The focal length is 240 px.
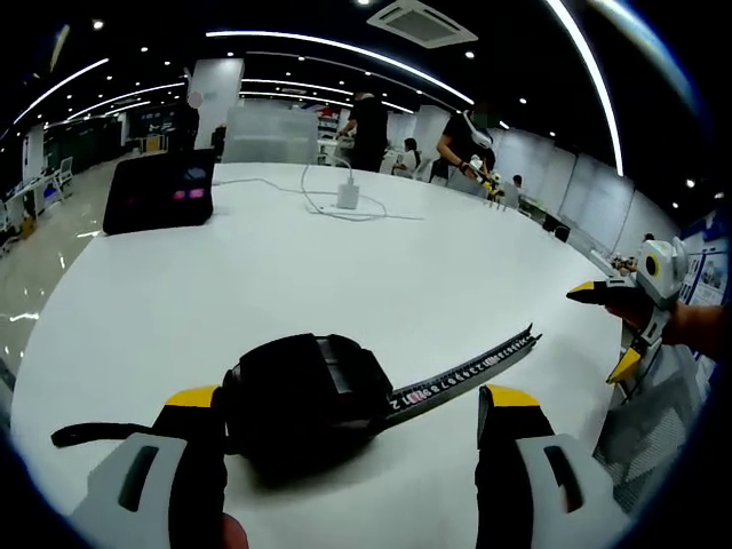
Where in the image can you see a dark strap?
(86, 435)

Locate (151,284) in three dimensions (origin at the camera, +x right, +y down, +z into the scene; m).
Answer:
(-0.249, 0.007, 0.211)

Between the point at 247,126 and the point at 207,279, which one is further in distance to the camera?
the point at 247,126

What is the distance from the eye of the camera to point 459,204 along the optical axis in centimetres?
100.5

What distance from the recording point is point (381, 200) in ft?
2.25

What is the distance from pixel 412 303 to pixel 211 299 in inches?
9.20

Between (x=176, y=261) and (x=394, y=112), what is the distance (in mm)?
7142

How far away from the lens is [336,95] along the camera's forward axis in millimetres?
4983

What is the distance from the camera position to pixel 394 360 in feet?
0.70

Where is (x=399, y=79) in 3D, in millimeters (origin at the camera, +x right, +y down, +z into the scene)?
(867, -4257, 3845)

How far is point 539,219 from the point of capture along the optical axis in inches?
149.09

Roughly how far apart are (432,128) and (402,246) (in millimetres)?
6359

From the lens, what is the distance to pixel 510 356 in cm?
22.5

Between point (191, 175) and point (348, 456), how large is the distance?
0.46m

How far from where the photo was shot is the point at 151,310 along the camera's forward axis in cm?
18.3

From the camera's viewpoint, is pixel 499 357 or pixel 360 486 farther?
pixel 499 357

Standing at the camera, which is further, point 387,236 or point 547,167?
point 547,167

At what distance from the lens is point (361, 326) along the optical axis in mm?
242
